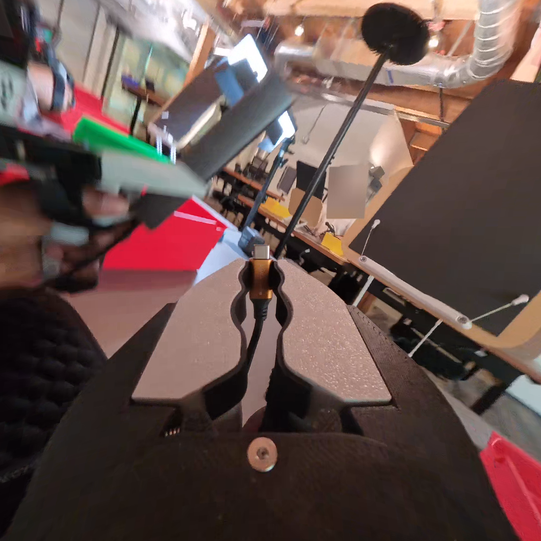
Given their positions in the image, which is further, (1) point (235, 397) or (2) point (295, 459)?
(1) point (235, 397)

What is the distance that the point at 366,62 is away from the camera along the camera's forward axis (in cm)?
317.3

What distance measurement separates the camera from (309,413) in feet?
0.23

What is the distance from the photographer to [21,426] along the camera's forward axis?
0.14 metres

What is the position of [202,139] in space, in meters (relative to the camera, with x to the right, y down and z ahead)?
(-0.042, -0.078, 0.153)

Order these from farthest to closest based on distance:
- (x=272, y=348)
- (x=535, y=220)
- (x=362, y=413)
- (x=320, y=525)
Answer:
(x=535, y=220) → (x=272, y=348) → (x=362, y=413) → (x=320, y=525)

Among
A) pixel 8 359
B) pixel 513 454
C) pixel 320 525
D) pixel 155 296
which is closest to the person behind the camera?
pixel 320 525

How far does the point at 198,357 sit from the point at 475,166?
62.4 cm

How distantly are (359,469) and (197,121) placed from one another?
117.2cm

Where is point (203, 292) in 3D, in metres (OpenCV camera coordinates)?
(-0.027, 0.009, 0.100)

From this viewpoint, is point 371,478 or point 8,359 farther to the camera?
point 8,359

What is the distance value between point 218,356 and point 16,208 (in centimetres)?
16.7

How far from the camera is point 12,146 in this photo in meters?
0.12

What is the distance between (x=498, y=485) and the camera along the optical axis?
0.20m

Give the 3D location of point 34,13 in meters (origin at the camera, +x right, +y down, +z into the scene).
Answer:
(-0.148, -0.160, 0.159)

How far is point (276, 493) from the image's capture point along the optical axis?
0.04m

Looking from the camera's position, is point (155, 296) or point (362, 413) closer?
point (362, 413)

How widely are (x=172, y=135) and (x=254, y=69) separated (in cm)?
45.7

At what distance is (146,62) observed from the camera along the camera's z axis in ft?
16.43

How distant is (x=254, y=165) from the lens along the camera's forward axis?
12.310 ft

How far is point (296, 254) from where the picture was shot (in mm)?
2083

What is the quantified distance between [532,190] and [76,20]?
7.15m

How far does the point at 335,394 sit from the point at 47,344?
0.22 meters
